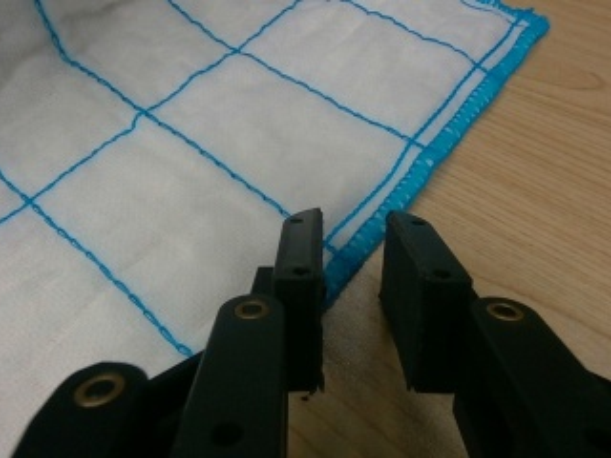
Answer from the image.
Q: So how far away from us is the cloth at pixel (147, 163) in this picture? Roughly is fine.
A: About 5 inches.
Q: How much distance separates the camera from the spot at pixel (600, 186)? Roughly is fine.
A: About 5 inches.
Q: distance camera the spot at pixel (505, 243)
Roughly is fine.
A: About 5 inches.
